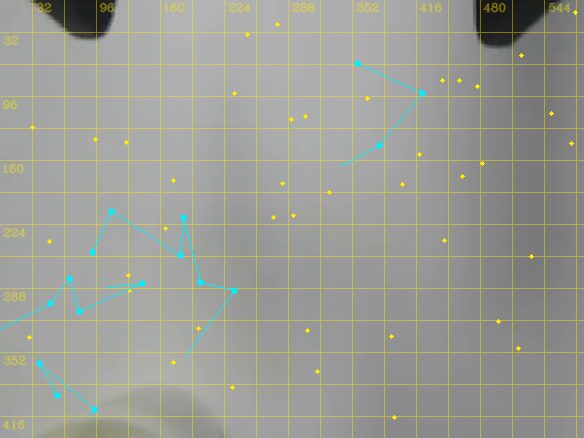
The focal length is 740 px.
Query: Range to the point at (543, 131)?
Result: 0.310 m
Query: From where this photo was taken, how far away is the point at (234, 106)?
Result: 0.311 m
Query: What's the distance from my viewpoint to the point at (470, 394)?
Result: 0.314 m
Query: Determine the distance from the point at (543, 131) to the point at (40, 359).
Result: 0.230 m
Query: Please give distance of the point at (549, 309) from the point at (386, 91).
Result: 0.114 m
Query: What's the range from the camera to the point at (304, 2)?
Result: 0.310 m
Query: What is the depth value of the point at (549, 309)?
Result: 0.312 m
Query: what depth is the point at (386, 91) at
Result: 0.310 m
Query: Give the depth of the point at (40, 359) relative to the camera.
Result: 0.314 m
